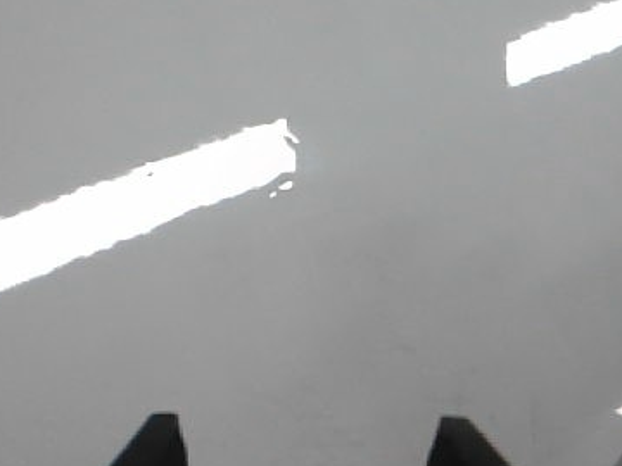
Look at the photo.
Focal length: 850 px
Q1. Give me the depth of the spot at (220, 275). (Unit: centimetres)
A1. That's 35.2 cm.

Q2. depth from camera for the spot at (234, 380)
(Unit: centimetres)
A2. About 33.1 cm from the camera.

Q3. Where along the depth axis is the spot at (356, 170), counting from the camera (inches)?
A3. The spot at (356, 170) sits about 15.8 in away.

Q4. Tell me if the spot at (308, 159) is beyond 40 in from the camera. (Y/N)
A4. N

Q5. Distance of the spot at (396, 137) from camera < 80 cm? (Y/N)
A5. Y

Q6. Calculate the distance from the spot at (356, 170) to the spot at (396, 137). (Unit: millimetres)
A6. Around 33 mm, point to point.

